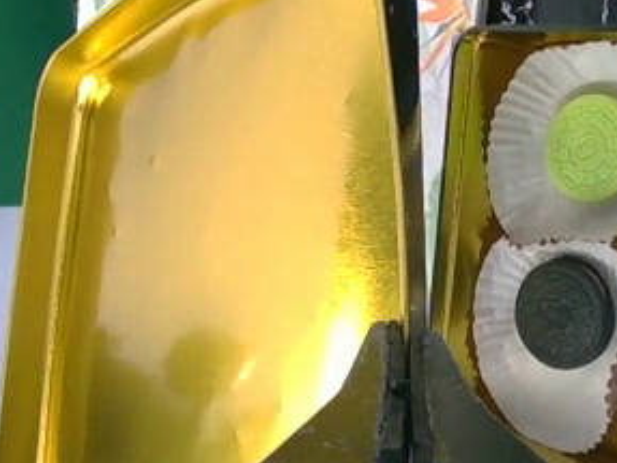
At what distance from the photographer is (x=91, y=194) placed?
277 mm

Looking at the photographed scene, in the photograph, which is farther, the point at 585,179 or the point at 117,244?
the point at 585,179

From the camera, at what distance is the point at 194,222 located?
0.226 m

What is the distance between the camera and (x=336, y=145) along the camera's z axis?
7.16 inches

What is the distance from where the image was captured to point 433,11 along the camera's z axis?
41.2 centimetres

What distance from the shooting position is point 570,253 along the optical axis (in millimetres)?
337

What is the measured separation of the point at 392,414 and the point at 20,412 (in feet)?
0.659

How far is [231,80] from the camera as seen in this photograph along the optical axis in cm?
21.9

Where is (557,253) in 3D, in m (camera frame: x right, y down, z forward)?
(0.104, 0.009, 0.341)

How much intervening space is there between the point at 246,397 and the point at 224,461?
0.017 m

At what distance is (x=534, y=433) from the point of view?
1.132ft

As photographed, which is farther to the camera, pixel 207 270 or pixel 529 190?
pixel 529 190

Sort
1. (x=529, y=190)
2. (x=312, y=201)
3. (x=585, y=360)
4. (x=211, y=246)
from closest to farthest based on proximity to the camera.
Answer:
1. (x=312, y=201)
2. (x=211, y=246)
3. (x=585, y=360)
4. (x=529, y=190)

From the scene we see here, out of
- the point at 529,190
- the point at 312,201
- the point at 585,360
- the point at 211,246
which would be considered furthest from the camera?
the point at 529,190

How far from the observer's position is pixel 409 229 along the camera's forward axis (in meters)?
0.143

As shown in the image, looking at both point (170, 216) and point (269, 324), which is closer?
point (269, 324)

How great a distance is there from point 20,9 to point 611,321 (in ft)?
1.952

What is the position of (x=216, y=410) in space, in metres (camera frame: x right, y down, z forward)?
(-0.022, 0.043, 0.208)

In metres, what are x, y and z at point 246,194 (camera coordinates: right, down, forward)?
(-0.015, -0.009, 0.208)

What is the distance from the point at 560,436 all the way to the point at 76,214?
20.4 centimetres

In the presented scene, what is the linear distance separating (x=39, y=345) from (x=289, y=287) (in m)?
0.119

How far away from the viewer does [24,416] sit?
27.2 cm

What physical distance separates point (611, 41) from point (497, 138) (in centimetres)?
6.2
